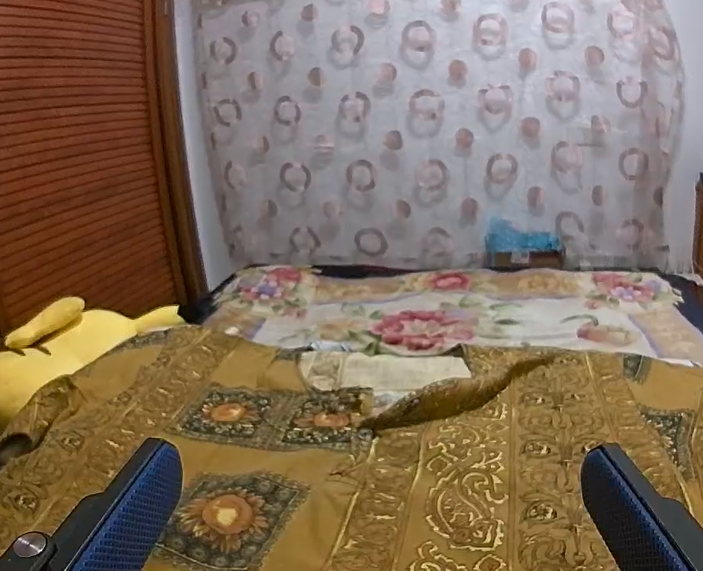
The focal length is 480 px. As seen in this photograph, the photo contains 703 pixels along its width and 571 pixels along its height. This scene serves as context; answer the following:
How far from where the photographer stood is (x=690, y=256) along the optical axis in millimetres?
1888

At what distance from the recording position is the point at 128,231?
4.019ft

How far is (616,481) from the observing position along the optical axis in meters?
0.084

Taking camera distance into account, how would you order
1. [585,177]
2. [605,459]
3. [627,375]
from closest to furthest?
[605,459] < [627,375] < [585,177]

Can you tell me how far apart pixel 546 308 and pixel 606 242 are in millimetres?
966

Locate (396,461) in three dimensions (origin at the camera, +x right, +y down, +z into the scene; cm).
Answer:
(3.2, 12.9, 33.9)

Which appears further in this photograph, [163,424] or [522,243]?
[522,243]

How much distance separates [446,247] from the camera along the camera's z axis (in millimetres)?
2181

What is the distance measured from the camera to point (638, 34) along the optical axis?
1.633 m

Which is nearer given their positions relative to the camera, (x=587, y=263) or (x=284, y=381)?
(x=284, y=381)

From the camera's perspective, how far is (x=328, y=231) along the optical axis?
2.288 metres

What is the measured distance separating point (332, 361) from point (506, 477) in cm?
23.5

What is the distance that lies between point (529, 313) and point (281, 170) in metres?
1.440

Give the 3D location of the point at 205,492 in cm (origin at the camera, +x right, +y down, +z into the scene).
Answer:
(-10.9, 15.0, 32.2)

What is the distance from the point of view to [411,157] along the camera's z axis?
82.51 inches

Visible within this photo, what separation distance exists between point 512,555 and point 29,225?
1059 mm

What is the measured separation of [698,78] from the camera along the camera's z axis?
5.356ft

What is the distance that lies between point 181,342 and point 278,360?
0.362 feet

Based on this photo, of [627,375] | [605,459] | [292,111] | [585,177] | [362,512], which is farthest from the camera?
[292,111]

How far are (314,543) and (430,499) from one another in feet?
0.273

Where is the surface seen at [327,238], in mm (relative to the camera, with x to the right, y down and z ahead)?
(-113, -224, 2297)

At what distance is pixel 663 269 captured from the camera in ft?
6.234
